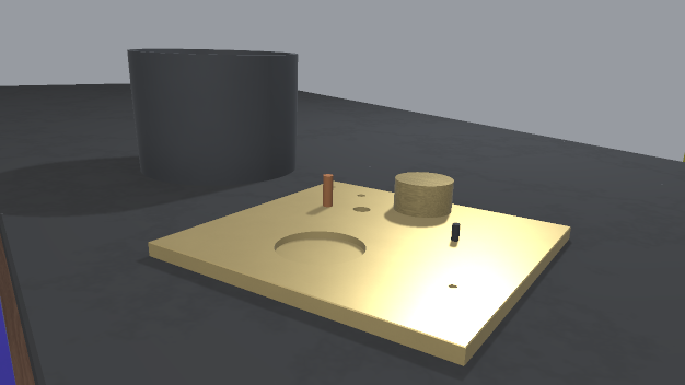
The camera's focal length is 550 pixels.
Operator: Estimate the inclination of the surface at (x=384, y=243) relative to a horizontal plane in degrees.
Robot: 0
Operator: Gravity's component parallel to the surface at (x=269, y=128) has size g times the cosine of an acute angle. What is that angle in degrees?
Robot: 1
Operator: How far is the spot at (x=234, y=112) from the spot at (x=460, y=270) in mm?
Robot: 247
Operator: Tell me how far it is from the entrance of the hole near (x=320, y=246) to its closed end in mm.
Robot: 4
